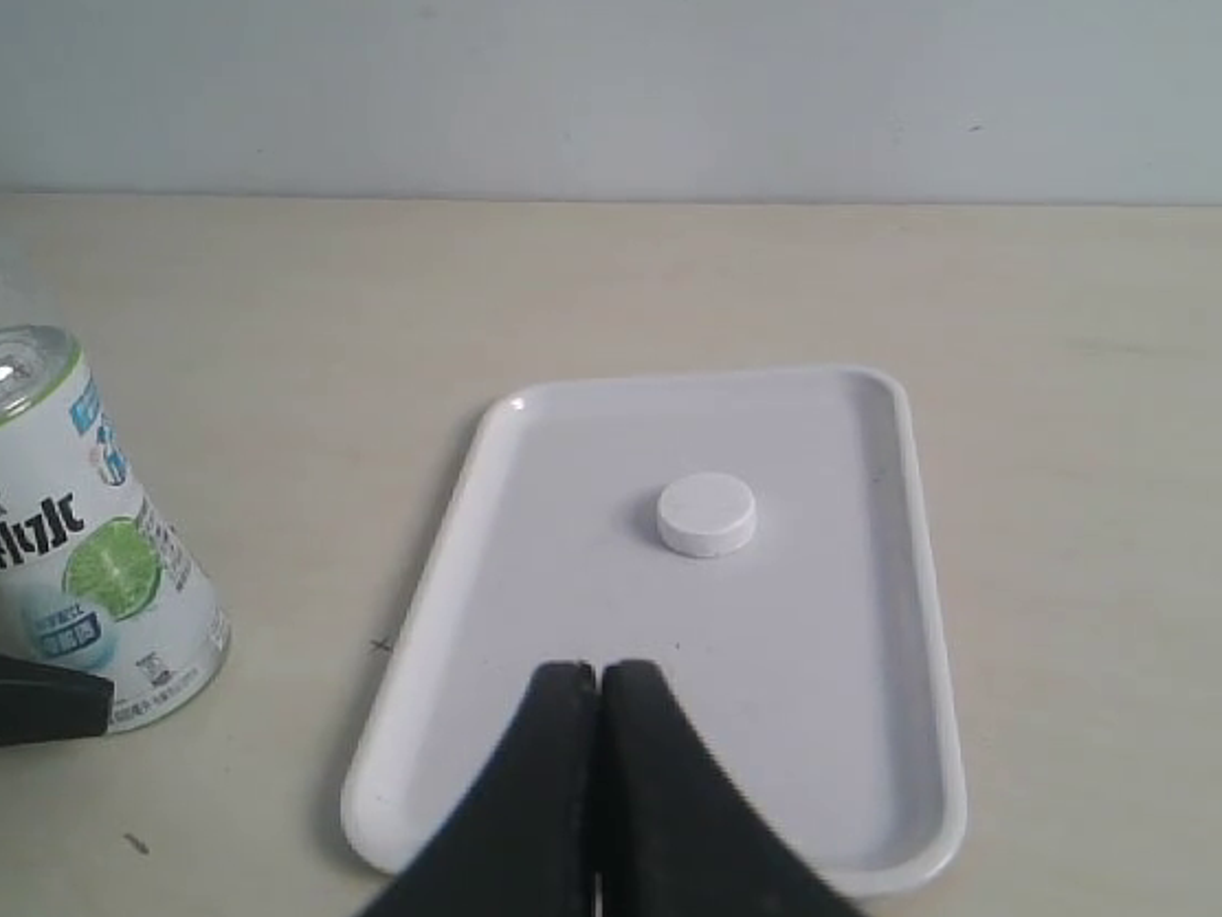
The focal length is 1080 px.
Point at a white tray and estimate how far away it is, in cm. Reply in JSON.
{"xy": [798, 649], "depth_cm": 38.8}
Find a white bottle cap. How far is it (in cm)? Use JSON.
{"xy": [706, 511], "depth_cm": 43.6}
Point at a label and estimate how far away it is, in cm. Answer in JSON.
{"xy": [42, 504], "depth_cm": 34.6}
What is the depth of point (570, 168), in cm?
71.1
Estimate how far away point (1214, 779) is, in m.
0.330
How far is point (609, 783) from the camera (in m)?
0.095
